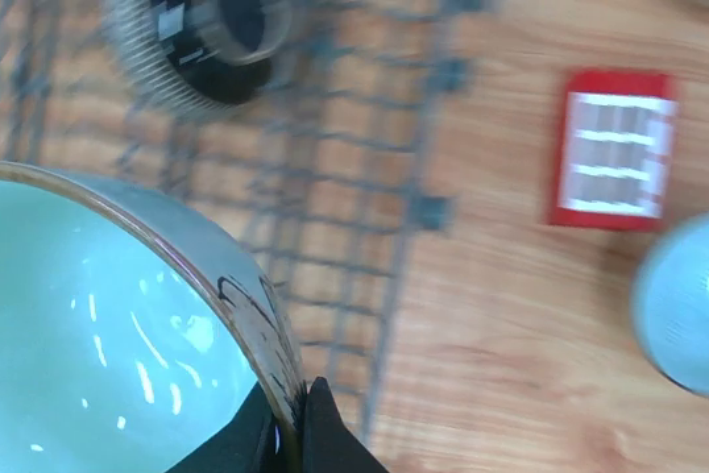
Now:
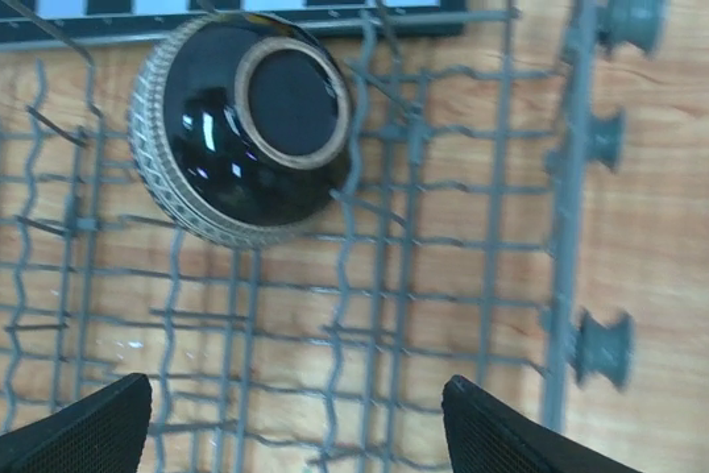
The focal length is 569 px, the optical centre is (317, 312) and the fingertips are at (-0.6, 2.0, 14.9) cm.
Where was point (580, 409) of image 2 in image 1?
[419, 268]
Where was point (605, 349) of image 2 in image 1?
[431, 212]
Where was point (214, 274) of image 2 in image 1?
[155, 143]
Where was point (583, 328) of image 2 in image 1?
[422, 205]
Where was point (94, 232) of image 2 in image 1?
[44, 94]
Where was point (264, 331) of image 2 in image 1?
[196, 192]
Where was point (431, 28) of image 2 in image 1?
out of view
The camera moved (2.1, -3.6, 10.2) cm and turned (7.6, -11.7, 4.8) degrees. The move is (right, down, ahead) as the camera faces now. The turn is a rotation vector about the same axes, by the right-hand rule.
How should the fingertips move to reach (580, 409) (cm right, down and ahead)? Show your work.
Same point in image 1: (419, 268)
Lens distortion: small
Corrected for the turn = (419, 268) rotated by (-7.6, 11.7, -4.8) degrees = (544, 329)
Shift in y = 329 − 409 = -80 px
Pixels from centre = 329 − 312 = 17 px
Depth = (focal length × move down − pixels from centre × move ahead) / shift = (569 × (-3.6) − 17 × 10.2) / (-80) = (-2048.4 − 173.4) / (-80) = -2221.8 / (-80) = 27.8 cm
Right of the camera = (x − centre x) × depth / focal length = (580 − 317) × 27.8 / 569 = 12.8 cm
Down from the camera = (y − centre y) × depth / focal length = (409 − 312) × 27.8 / 569 = 4.7 cm
From the fingertips = (right, down, depth) − fingertips = (12.8, 4.7, 27.8) − (-0.6, 2.0, 14.9) = (13.4, 2.7, 12.9) cm
Would the fingertips close on that exact spot? no
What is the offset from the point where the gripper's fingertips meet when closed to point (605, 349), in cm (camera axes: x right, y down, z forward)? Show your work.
Same point in image 1: (431, 212)
Lens distortion: small
Corrected for the turn = (431, 212) rotated by (-7.6, 11.7, -4.8) degrees = (550, 270)
Shift in y = 270 − 349 = -79 px
Pixels from centre = 270 − 312 = -42 px
Depth = (focal length × move down − pixels from centre × move ahead) / shift = (569 × (-3.6) − (-42) × 10.2) / (-79) = (-2048.4 − (-428.4)) / (-79) = -1620 / (-79) = 20.5 cm
Right of the camera = (x − centre x) × depth / focal length = (605 − 317) × 20.5 / 569 = 10.4 cm
Down from the camera = (y − centre y) × depth / focal length = (349 − 312) × 20.5 / 569 = 1.3 cm
From the fingertips = (right, down, depth) − fingertips = (10.4, 1.3, 20.5) − (-0.6, 2.0, 14.9) = (11.0, -0.7, 5.6) cm
Would the fingertips close on that exact spot? no
